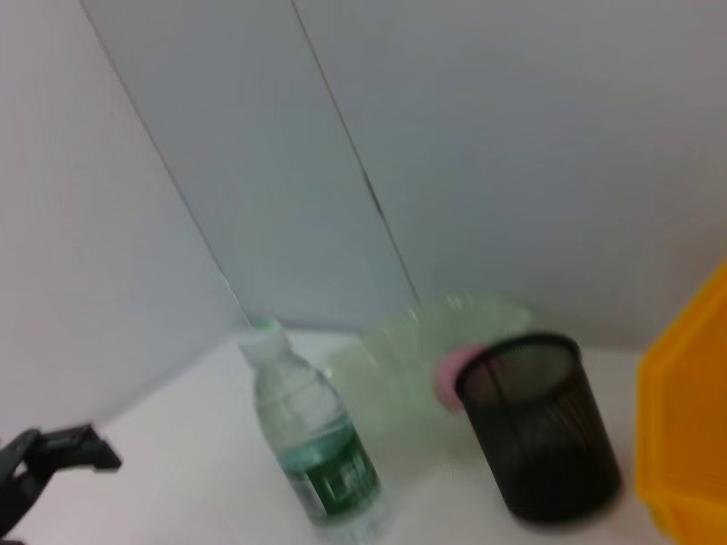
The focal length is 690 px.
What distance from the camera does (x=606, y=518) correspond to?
434mm

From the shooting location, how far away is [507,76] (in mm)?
526

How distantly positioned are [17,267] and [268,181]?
32.6 cm

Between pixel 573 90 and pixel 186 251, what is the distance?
0.655 metres

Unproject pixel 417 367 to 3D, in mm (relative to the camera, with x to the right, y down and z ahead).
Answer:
(47, 93, 684)

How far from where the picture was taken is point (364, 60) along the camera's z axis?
2.030ft

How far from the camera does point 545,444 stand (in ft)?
1.369

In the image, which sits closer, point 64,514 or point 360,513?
point 360,513

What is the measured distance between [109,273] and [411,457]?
21.26 inches

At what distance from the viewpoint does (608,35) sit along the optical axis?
1.506 feet

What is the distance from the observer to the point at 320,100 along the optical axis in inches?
26.89

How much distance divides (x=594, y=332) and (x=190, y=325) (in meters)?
0.606

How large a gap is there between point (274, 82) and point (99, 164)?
325 mm

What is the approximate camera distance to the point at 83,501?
0.725 metres

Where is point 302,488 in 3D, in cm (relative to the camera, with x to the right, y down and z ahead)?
(-4.7, 14.9, 47.9)

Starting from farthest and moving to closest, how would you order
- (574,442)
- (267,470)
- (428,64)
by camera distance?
(267,470), (428,64), (574,442)

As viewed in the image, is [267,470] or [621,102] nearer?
[621,102]

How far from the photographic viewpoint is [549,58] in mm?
496

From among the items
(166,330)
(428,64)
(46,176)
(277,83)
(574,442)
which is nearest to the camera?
(574,442)

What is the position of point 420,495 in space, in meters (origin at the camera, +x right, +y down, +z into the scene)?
(0.038, 0.167, 0.522)

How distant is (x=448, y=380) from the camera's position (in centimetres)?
56.5

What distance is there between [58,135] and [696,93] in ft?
2.446

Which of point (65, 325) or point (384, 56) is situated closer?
point (384, 56)
